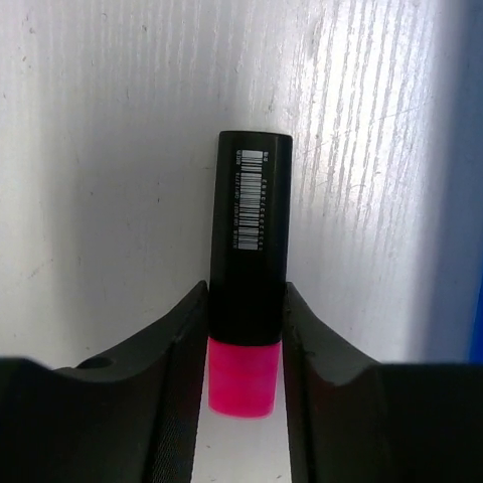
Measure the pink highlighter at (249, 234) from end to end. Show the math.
True span ~ 10.1 cm
Endpoints: (240, 417), (255, 131)
Apparent span = sqrt((255 - 240)**2 + (417 - 131)**2) = 286 px
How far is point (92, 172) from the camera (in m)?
0.136
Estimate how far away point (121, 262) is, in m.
0.146
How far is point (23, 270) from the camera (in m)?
0.146
